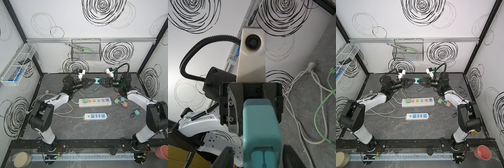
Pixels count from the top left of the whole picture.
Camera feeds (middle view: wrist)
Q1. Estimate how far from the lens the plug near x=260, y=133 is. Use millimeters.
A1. That's 77 mm.

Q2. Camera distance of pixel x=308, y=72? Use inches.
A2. Approximately 23.5 in.

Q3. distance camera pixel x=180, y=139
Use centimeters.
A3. About 40.2 cm.

